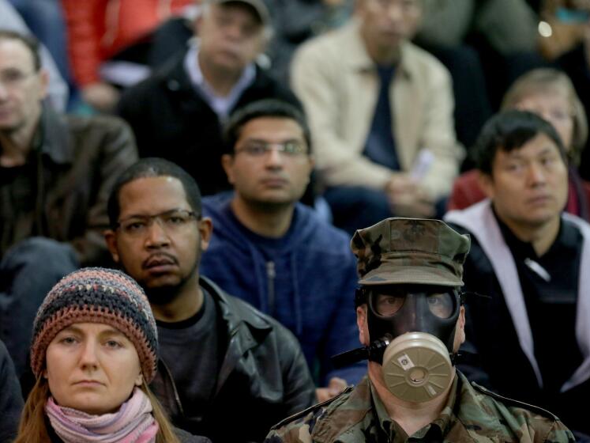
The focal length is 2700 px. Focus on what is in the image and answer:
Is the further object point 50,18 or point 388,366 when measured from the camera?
point 50,18

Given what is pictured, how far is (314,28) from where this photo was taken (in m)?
15.6

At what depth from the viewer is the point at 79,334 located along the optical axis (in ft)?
24.7

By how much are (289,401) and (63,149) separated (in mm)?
2612

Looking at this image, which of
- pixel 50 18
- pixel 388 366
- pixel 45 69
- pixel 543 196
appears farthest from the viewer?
pixel 50 18

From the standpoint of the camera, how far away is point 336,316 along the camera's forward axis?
10820mm

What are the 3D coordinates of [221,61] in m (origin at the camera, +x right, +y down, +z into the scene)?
(-0.35, -0.76, 12.90)

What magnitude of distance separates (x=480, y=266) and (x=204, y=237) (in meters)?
1.17

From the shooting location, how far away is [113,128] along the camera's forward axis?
1171 cm

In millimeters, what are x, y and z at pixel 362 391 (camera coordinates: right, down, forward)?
(183, 463, 7343)

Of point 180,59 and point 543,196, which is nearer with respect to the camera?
point 543,196

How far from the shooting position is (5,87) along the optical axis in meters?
11.3

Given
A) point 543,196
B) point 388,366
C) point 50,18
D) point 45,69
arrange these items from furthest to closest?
point 50,18
point 45,69
point 543,196
point 388,366

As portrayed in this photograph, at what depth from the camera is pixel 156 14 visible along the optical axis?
51.5 feet

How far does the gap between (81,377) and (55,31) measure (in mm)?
7713

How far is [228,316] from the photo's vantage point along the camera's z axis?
30.2ft

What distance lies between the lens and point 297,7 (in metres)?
15.8

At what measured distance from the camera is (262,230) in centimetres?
1095

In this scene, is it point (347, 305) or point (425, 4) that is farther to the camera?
point (425, 4)

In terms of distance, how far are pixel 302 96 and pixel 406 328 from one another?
692 cm

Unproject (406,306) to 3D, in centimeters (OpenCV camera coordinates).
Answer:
(29, 22, 708)

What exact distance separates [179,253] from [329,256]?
1851 millimetres

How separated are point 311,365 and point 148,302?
2316 mm
